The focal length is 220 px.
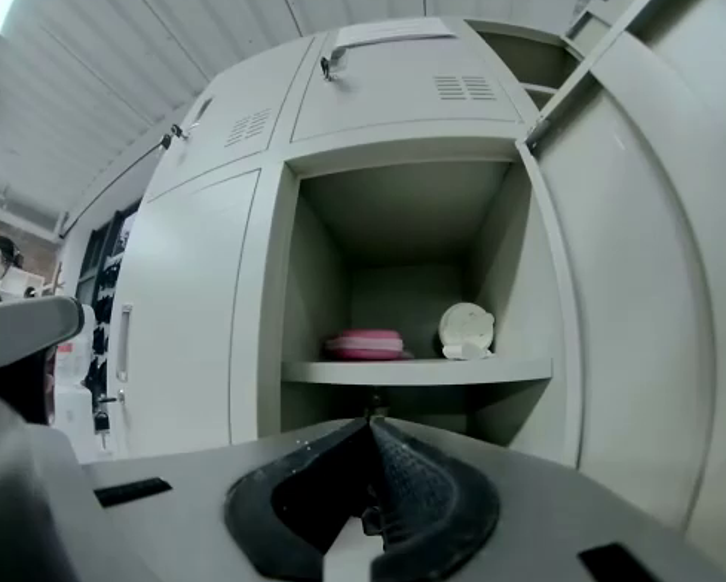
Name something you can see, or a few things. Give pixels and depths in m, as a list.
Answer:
- shelf [411, 371]: 0.187 m

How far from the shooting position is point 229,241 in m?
0.21

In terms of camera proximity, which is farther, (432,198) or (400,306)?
(400,306)

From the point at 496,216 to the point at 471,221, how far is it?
7.2cm

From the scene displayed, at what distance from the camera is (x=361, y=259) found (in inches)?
21.09

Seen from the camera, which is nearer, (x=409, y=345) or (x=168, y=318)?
(x=168, y=318)

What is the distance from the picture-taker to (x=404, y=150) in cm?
20.8

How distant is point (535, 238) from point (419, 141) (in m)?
0.15

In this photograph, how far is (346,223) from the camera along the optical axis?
388mm

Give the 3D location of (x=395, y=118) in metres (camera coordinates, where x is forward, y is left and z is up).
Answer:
(0.210, -0.034, 0.188)

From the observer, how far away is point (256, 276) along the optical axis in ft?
0.63

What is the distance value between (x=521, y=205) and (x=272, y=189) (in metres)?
0.28

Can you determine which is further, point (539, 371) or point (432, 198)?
point (432, 198)

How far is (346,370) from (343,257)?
0.35m

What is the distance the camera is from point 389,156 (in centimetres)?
21.5

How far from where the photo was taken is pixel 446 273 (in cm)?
54.9

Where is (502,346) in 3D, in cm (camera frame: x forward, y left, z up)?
(28.4, -20.1, -7.8)

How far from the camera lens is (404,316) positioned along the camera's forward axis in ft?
1.78
